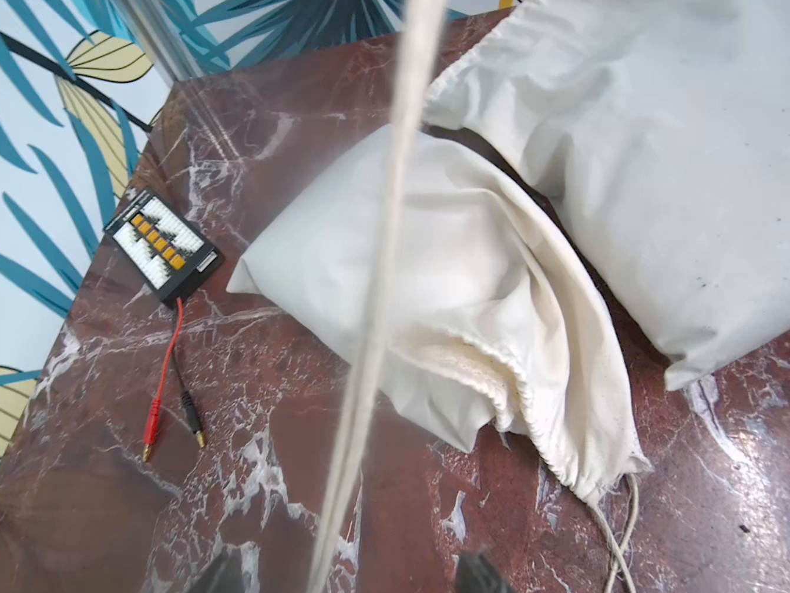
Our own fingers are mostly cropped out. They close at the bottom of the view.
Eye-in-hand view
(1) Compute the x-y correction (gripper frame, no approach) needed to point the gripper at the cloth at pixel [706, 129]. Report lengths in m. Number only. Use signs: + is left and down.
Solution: (-0.177, -0.090)
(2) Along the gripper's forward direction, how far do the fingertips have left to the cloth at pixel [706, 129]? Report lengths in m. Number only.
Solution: 0.156
